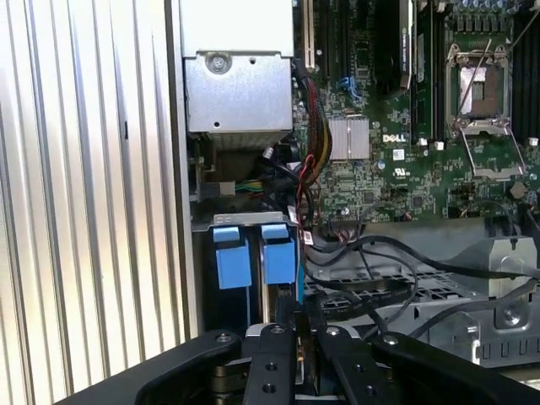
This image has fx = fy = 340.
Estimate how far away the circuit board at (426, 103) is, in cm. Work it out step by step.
Physical size ≈ 21.4 cm
Edge pixels: (426, 17), (426, 219)
Size in the image = 219 - 17 = 202 px
Depth = focal length · physical size / size in the image = 340 · 21.4 / 202 = 36.0 cm
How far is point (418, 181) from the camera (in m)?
0.373
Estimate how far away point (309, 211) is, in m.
0.344
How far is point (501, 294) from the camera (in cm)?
30.4
